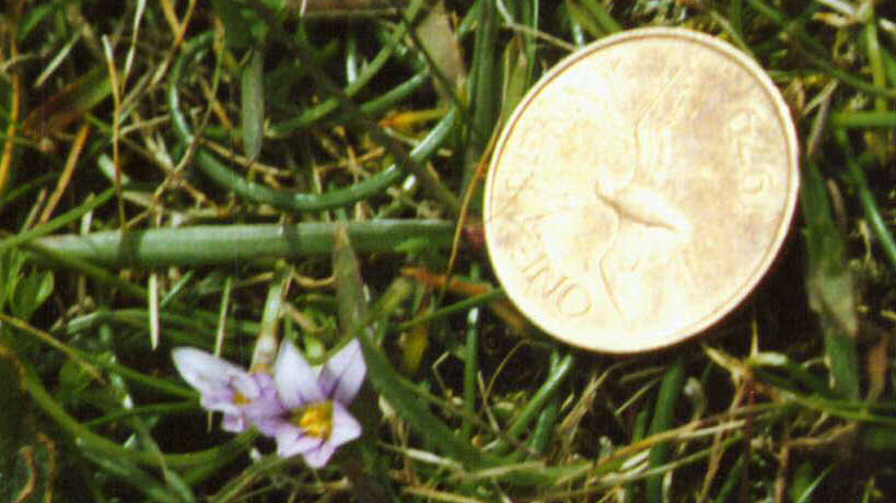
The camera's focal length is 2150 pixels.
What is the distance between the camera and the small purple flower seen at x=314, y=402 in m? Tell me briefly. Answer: 0.127 m or so.
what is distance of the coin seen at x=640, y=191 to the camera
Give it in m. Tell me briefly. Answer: 0.131 m or so.
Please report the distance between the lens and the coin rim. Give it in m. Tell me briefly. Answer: 0.126 m.
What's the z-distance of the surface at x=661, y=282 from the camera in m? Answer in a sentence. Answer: It's 0.129 m away.
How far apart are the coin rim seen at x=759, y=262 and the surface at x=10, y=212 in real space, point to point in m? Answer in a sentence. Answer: It's about 0.049 m.
